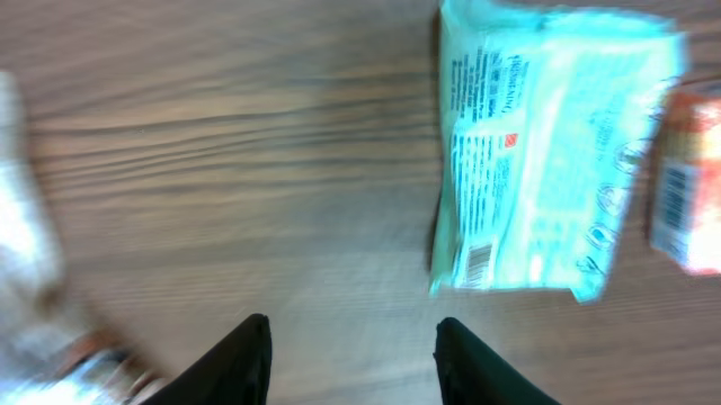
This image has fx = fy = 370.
Counting only the direction the gripper points, the orange pack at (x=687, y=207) is ahead of the jaw tips by 6 centimetres.
Horizontally, the orange pack is offset from the gripper to the right.
Along the tool axis, the crinkled green-and-blue packet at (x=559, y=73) sits beyond the tool tip by 5 centimetres.
The horizontal and vertical correction to target the crinkled green-and-blue packet is 6 centimetres to the right and 6 centimetres up.
